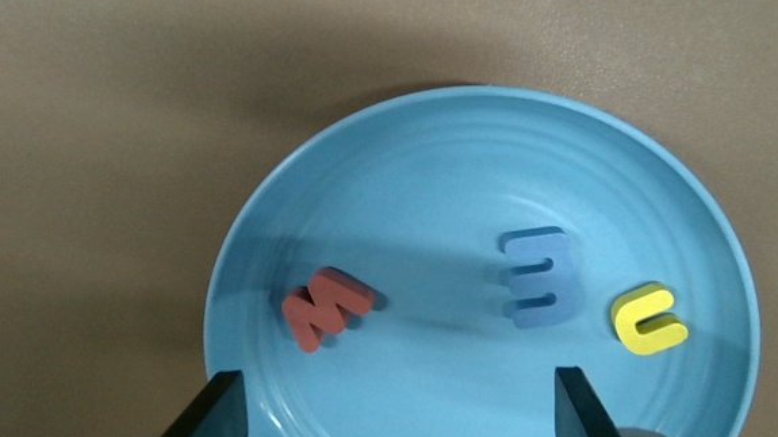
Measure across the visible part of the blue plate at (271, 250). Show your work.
Physical size ≈ 18.9 cm
Edge pixels: (207, 296), (755, 296)
Size in the image = 755 - 207 = 548 px
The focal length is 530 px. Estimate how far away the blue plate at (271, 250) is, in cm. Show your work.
Depth = focal length * physical size / size in the image = 530 * 18.9 / 548 = 18.3 cm
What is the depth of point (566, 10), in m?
0.18
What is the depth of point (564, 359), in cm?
20.8
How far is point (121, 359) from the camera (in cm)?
22.1
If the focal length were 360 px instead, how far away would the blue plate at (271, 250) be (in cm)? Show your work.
Depth = focal length * physical size / size in the image = 360 * 18.9 / 548 = 12.4 cm
